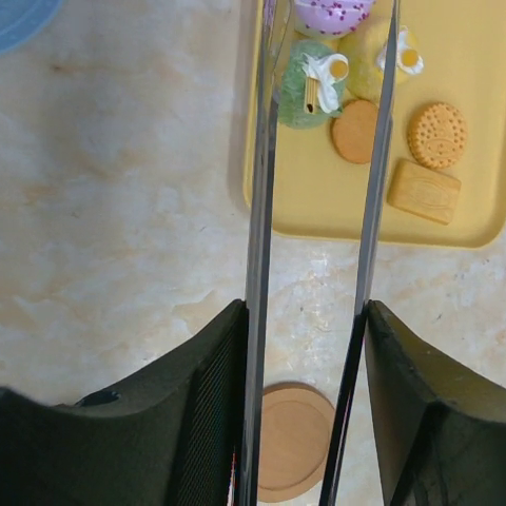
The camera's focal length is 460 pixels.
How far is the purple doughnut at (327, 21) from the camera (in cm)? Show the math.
Real size ≈ 4.2 cm
Edges: (296, 20), (364, 20)
Apparent size = 364 - 296 = 68 px
Depth = focal length · real size / apparent size = 460 · 4.2 / 68 = 28.4 cm
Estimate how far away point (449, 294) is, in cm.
37.5
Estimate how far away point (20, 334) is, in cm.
26.7
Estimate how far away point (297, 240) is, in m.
0.322
